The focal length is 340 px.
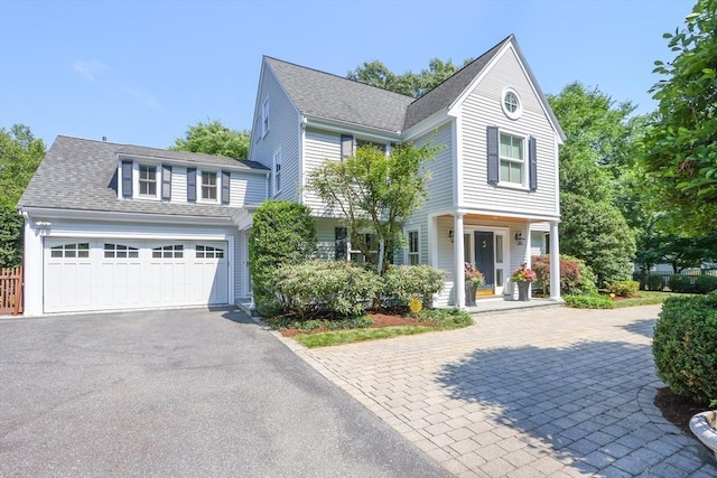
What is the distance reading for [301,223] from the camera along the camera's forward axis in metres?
9.12

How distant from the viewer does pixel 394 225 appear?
9250 mm

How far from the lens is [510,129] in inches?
444

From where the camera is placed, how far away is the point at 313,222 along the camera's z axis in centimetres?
939

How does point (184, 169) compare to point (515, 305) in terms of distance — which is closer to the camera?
point (515, 305)

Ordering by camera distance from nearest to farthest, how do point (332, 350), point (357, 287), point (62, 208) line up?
1. point (332, 350)
2. point (357, 287)
3. point (62, 208)

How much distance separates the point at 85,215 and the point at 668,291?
2600 cm

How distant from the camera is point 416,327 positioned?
806 cm

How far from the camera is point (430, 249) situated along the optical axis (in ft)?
35.5

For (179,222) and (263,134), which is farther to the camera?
(263,134)

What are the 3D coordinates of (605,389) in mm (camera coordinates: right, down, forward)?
(3199, 1944, 4387)

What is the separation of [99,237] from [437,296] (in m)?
11.0

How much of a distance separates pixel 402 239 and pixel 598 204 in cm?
1106

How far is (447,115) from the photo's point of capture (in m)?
10.2

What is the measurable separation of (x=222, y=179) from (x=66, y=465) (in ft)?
38.9

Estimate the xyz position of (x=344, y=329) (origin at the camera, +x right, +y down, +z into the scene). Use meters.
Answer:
(-0.32, 2.10, 7.85)

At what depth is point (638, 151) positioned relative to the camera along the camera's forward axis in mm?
3881

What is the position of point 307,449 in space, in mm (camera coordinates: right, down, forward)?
(-461, 1904, 3062)

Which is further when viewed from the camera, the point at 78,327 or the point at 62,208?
the point at 62,208

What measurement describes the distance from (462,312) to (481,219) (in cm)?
436

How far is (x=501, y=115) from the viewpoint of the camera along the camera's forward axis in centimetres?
1114

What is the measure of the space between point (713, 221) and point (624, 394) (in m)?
2.24

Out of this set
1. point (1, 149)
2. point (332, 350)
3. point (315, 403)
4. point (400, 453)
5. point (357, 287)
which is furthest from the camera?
point (1, 149)
